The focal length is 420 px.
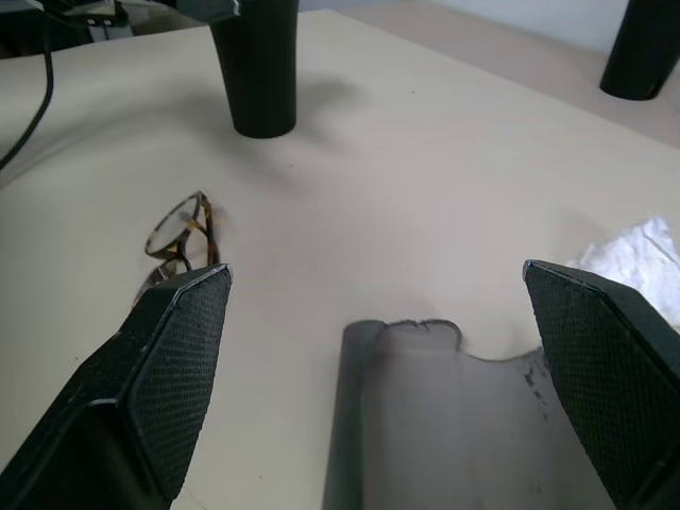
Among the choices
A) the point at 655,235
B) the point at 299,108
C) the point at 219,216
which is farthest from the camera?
the point at 299,108

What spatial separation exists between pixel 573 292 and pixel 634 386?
21 mm

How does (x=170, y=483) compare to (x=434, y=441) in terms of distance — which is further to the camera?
(x=434, y=441)

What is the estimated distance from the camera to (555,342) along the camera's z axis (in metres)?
0.09

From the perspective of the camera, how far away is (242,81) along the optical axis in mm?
340

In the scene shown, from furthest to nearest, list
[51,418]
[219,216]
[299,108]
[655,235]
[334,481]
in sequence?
[299,108], [219,216], [655,235], [334,481], [51,418]

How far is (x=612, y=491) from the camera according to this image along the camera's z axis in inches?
2.65

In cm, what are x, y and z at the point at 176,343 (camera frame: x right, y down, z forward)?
(-2.6, 1.5, 6.9)

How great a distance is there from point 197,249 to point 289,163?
12.0 cm

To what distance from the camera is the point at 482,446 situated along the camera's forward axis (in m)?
0.18

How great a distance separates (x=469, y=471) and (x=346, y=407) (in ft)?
0.19

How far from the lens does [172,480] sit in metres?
0.07

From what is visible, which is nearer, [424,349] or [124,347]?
[124,347]

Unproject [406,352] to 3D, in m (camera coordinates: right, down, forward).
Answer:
(0.036, 0.050, 0.215)

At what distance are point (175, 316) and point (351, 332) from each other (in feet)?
0.54

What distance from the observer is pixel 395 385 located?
0.20 meters

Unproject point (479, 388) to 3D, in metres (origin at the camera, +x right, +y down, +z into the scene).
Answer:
(0.068, 0.064, 0.199)

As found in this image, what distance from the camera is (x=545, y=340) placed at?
91 mm

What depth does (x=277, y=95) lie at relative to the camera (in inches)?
14.23

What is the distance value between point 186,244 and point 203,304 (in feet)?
0.69

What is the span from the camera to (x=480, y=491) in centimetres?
16.7

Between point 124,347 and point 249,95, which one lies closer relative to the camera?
point 124,347

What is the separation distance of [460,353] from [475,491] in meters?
0.07
